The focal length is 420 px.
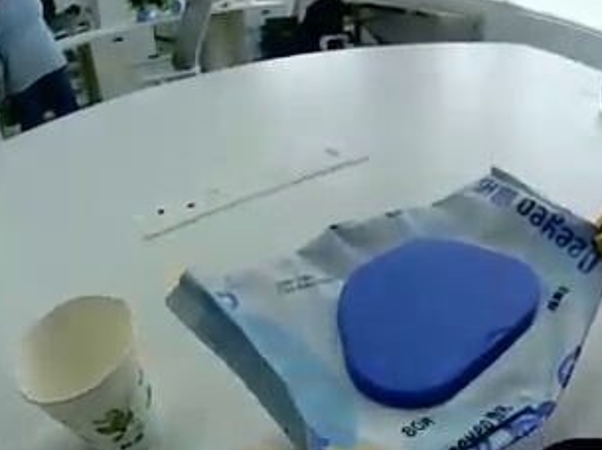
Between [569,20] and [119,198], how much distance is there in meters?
2.438

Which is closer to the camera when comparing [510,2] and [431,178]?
[431,178]

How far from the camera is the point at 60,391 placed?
0.186 metres

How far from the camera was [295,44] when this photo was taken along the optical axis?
2565 millimetres

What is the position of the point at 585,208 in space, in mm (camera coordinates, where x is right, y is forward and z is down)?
(352, 434, -31)

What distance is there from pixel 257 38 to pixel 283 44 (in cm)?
45.1

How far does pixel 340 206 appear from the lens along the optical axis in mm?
433

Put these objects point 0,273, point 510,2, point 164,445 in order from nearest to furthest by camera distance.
point 164,445 → point 0,273 → point 510,2

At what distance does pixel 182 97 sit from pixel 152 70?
2.136 m

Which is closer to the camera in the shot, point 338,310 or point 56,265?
point 338,310

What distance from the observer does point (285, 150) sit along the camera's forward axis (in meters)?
0.549

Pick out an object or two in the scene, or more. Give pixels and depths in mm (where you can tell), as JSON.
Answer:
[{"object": "paper cup", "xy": [85, 375]}, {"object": "white round table", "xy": [220, 125], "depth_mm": 647}]

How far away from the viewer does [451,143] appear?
0.573 metres

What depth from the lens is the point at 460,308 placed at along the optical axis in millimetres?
168

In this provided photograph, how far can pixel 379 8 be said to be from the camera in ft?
8.203

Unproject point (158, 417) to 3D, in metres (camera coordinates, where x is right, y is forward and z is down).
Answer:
(-0.091, 0.234, 0.120)

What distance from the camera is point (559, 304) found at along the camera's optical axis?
0.173 m

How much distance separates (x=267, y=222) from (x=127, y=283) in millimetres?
147
